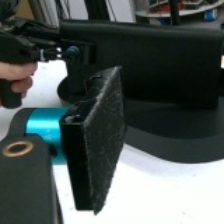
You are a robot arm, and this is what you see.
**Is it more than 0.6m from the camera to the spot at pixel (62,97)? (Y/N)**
N

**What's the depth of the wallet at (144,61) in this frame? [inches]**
Roughly 13.9in from the viewpoint.

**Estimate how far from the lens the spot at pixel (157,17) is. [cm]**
Depth: 293.1cm.

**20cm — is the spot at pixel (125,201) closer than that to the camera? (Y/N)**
N

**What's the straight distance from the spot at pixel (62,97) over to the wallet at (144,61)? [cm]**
Around 14.2cm.

